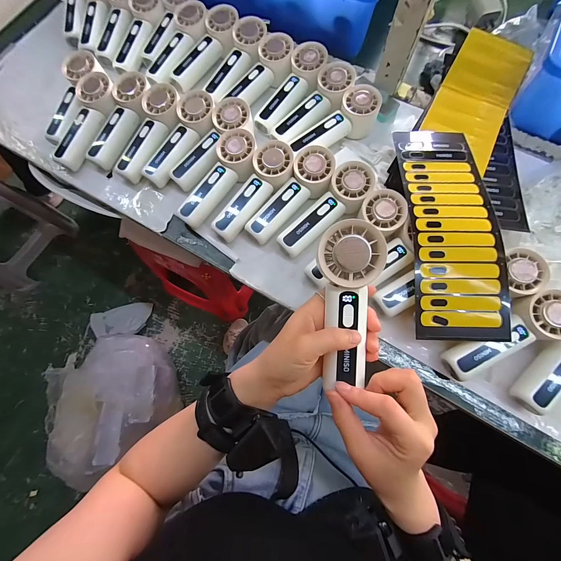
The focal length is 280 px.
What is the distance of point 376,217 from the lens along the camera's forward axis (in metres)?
0.364

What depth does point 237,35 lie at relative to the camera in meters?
0.488

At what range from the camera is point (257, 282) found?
39.0 centimetres

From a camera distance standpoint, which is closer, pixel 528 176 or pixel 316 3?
pixel 528 176

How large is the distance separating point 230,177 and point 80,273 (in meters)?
1.162

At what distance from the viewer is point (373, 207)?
14.42 inches

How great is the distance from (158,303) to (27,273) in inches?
22.43

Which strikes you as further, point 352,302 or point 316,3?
point 316,3

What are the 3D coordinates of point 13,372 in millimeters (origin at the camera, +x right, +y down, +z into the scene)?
(-1110, 382, 1148)

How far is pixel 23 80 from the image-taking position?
1.829 feet

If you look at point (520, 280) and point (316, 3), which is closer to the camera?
point (520, 280)

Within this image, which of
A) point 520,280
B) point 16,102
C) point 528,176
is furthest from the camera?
point 16,102

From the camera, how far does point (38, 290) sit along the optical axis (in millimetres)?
1217

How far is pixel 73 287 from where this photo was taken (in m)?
1.224

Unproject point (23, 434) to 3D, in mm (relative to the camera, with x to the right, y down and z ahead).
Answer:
(-973, 584, 1049)

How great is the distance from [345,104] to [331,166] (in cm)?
12.5

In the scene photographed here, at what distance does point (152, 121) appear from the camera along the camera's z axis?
0.442 meters

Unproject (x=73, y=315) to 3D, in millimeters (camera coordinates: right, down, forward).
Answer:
(-871, 146, 1165)

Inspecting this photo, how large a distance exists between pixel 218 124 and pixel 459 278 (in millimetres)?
400

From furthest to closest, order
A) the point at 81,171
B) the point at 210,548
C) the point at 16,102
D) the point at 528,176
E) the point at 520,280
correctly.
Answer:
the point at 16,102, the point at 81,171, the point at 528,176, the point at 520,280, the point at 210,548

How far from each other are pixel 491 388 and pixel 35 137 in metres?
0.804

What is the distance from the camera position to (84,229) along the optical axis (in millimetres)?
1275

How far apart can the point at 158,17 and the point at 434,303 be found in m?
0.709
